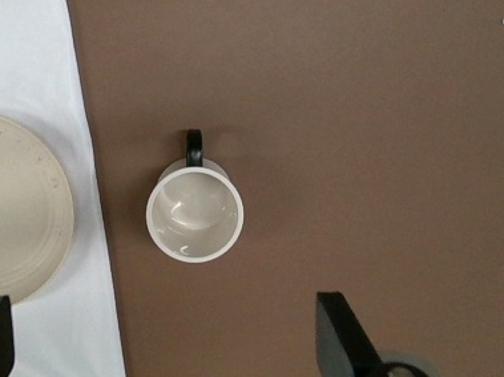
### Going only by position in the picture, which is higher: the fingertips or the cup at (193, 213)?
In the picture, the cup at (193, 213) appears higher than the fingertips.

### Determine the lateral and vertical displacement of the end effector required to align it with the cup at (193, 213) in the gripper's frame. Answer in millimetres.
The gripper should go 9 mm to the right and 99 mm down.

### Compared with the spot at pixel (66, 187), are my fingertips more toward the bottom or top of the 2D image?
The fingertips are nearer the bottom of the 2D image than the spot at pixel (66, 187).

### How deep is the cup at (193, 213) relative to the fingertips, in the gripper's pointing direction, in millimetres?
About 414 mm, forward only.

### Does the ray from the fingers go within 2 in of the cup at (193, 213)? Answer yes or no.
No

